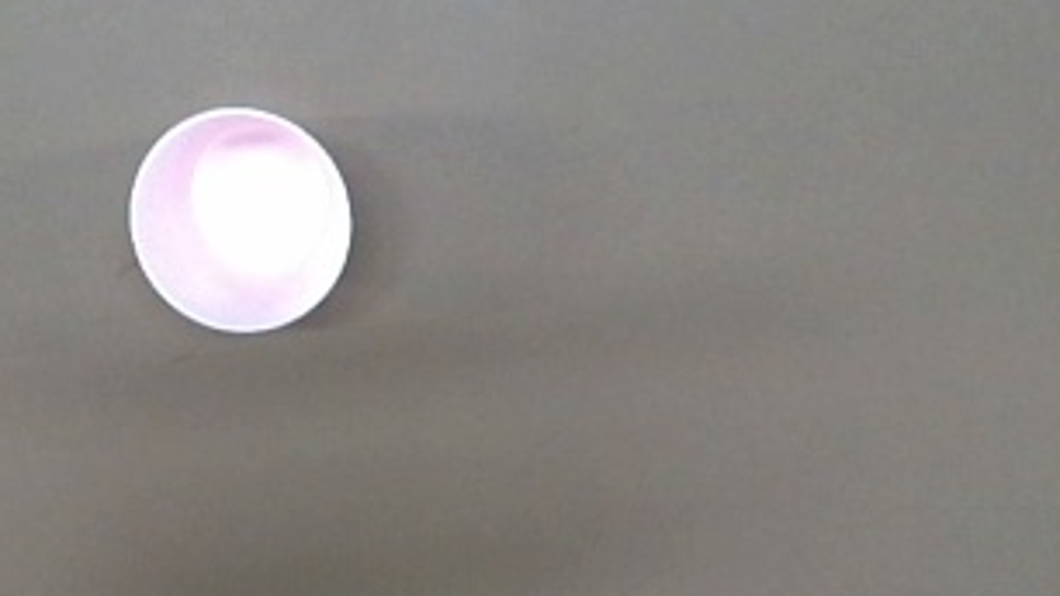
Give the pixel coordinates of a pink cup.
240,220
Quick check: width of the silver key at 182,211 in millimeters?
not found
